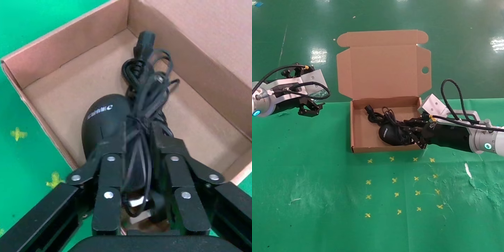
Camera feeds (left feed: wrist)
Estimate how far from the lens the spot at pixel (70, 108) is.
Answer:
0.258 m.
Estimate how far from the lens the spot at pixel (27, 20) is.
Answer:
0.318 m.
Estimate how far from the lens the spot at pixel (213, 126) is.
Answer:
0.262 m.
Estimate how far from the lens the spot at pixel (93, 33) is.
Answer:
0.274 m.
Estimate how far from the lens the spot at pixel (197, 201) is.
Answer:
0.082 m.
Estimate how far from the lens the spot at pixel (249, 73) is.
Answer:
0.218 m.
